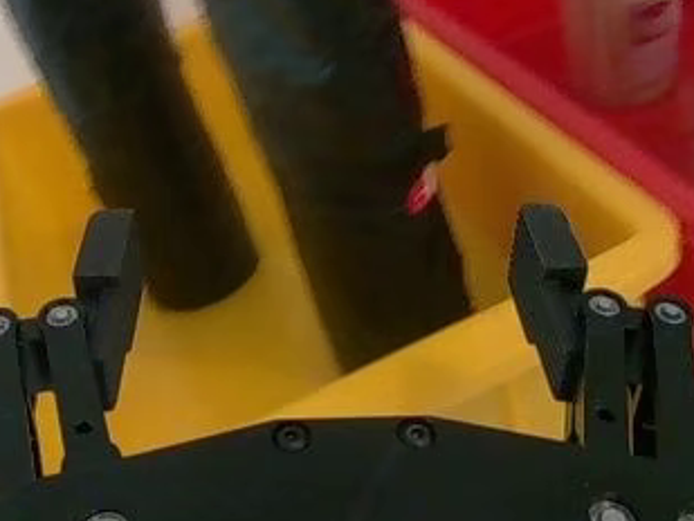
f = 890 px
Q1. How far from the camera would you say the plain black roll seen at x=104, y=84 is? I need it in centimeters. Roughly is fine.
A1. 27 centimeters

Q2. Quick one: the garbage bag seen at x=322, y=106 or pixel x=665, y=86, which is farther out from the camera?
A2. pixel x=665, y=86

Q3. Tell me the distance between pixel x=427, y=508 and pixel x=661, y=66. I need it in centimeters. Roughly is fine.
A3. 29 centimeters

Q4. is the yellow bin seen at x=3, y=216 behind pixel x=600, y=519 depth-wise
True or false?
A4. true

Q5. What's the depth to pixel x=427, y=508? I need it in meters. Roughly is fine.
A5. 0.11 meters

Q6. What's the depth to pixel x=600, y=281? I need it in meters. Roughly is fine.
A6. 0.21 meters

